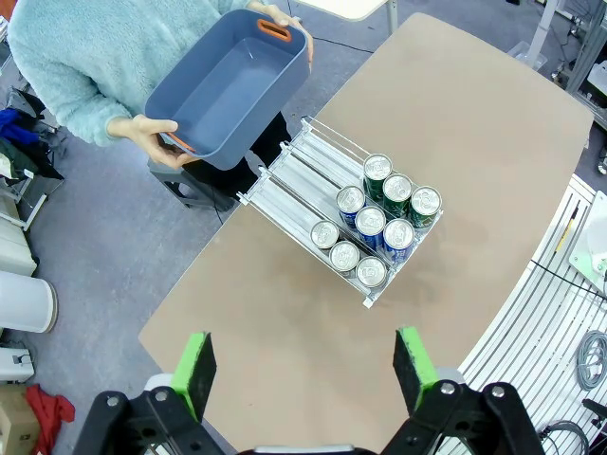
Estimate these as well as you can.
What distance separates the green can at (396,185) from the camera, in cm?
56.7 centimeters from the camera.
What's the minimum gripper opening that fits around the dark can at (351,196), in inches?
1.8 inches wide.
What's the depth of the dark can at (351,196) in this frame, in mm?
Roughly 555 millimeters.
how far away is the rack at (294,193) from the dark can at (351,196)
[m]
About 0.229 meters.
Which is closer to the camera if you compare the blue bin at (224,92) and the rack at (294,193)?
That's the blue bin.
